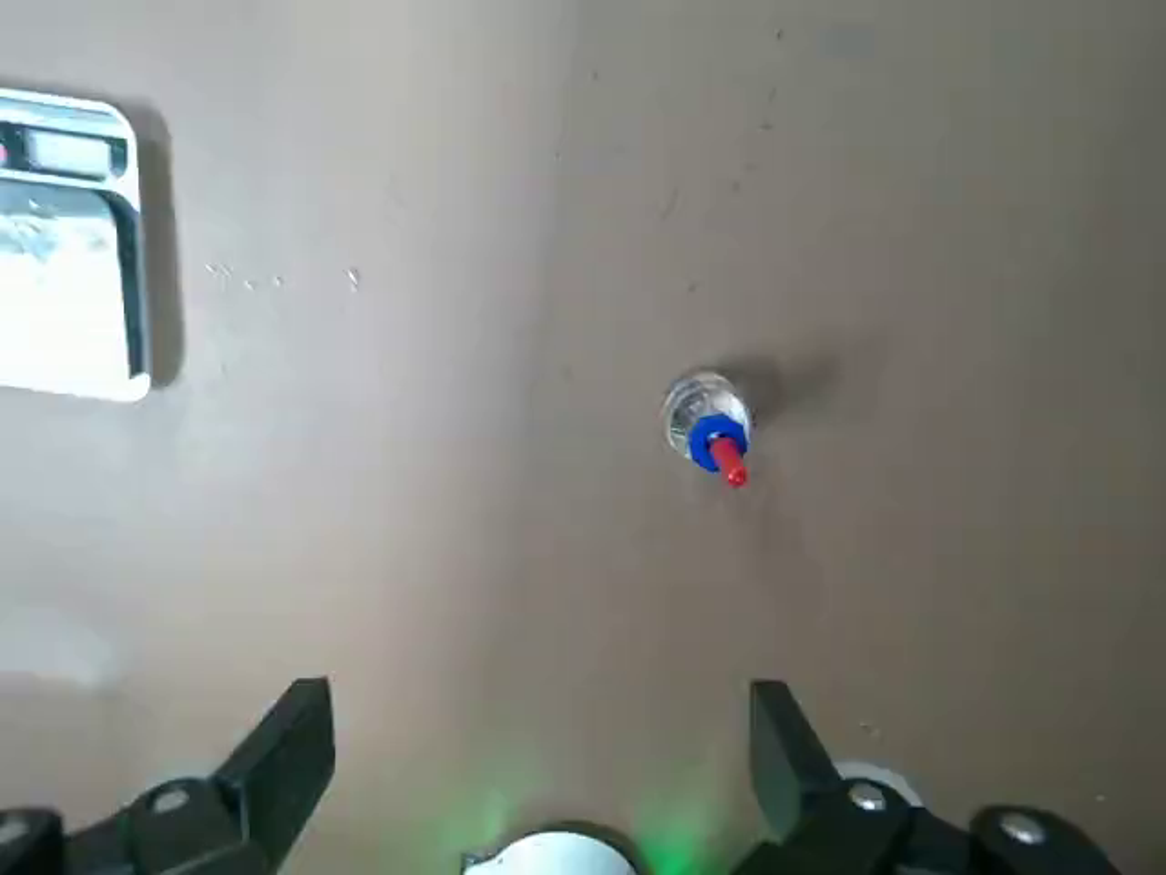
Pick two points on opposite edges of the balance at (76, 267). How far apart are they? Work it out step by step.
Physical span ≈ 20.8 cm
Edges: (76, 97), (76, 396)
Span in pixels = 396 − 97 = 299 px
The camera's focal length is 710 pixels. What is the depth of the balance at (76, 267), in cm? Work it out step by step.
Depth = focal length × physical span / span in pixels = 710 × 20.8 / 299 = 49.4 cm
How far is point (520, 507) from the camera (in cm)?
56.6
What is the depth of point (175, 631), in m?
0.615
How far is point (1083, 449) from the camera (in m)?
0.534
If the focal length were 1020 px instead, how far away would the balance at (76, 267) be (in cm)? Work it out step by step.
Depth = focal length × physical span / span in pixels = 1020 × 20.8 / 299 = 71.0 cm
